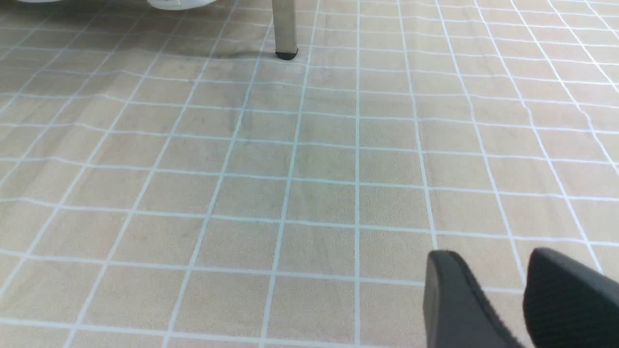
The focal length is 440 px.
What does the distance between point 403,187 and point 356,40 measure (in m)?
0.21

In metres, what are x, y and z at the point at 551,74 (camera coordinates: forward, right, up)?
(0.418, 0.229, 0.098)

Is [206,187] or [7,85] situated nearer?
[206,187]

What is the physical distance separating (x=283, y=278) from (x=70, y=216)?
0.475 feet

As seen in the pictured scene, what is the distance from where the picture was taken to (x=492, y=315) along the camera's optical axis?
0.276ft

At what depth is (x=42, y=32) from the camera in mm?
459

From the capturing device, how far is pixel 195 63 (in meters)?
0.42

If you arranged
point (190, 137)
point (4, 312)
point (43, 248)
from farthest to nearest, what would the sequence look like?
point (190, 137) → point (43, 248) → point (4, 312)

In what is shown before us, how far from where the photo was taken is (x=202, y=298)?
24.3 centimetres

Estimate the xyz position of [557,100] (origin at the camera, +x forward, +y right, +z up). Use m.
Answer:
(0.387, 0.218, 0.067)

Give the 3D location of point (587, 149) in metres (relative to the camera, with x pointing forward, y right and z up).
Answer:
(0.341, 0.215, 0.022)

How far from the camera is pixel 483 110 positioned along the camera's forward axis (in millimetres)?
374

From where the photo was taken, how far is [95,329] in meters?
0.23

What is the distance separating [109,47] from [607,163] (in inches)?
17.77

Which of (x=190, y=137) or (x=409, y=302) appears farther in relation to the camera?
(x=190, y=137)

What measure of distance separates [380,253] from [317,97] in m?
0.17

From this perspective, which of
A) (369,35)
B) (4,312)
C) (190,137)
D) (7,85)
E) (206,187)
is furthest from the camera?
(369,35)

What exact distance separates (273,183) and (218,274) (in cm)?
8.0

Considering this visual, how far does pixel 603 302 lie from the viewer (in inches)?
3.59

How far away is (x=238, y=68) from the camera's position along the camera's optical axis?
0.41m

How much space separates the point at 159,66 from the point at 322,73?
0.15 meters

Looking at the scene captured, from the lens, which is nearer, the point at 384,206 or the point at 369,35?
the point at 384,206

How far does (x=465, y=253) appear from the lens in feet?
0.88
